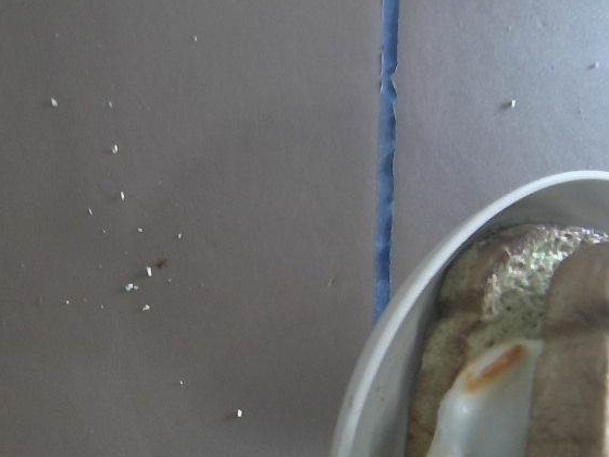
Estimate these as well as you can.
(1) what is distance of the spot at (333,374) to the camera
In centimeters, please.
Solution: 24.7 centimeters
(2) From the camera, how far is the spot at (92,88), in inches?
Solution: 8.0 inches
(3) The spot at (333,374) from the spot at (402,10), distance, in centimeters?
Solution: 18.4 centimeters
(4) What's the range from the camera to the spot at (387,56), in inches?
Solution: 10.0 inches
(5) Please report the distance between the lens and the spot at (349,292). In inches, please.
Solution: 9.8 inches
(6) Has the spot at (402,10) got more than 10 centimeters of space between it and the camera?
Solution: yes
